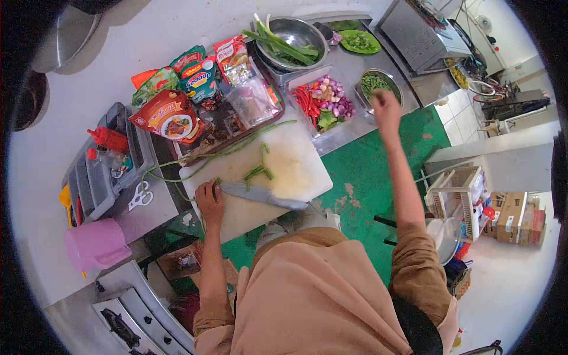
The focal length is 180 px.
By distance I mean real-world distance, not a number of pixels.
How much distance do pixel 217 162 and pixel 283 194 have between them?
23.5 cm

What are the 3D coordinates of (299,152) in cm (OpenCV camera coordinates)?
(3.9, -7.8, 57.7)

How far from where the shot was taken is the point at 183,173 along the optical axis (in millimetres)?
540

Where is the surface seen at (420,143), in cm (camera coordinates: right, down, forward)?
(132.8, -33.7, 143.0)

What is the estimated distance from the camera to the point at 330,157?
1.410 m

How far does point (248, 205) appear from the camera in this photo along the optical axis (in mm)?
543

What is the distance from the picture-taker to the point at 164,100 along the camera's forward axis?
1.087 ft

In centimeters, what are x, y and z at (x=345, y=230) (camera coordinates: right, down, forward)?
(50.0, 45.4, 145.5)

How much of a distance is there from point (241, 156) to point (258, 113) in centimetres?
14.8

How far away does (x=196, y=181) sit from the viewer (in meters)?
0.545

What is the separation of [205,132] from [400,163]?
0.585 m

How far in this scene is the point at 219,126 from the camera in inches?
22.19

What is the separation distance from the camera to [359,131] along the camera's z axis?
0.625 m

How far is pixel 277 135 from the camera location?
57.6 centimetres

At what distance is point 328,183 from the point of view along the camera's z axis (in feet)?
1.878

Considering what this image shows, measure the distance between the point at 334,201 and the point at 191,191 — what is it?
1.123 m
